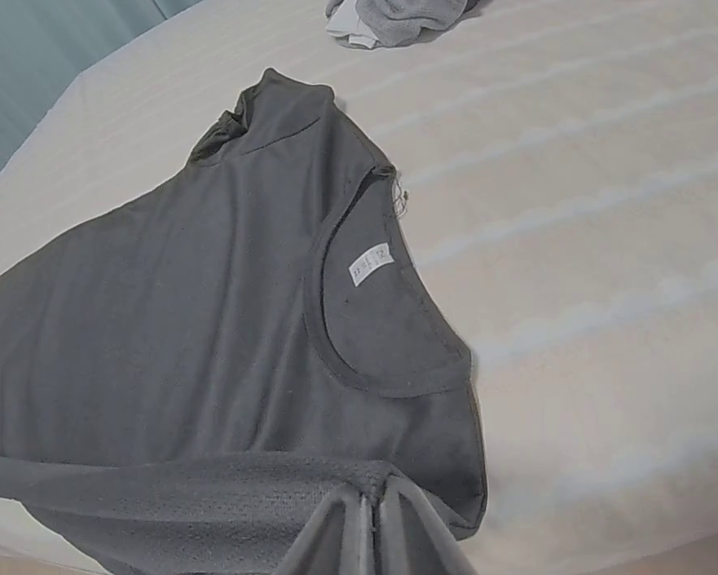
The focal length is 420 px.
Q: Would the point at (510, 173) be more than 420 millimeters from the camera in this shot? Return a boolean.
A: false
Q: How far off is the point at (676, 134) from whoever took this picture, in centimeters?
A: 24.5 centimeters
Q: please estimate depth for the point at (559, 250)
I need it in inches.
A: 9.3 inches
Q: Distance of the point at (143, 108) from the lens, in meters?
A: 0.669 meters
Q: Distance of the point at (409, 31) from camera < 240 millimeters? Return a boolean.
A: false
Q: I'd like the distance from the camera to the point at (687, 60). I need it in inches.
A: 10.8 inches
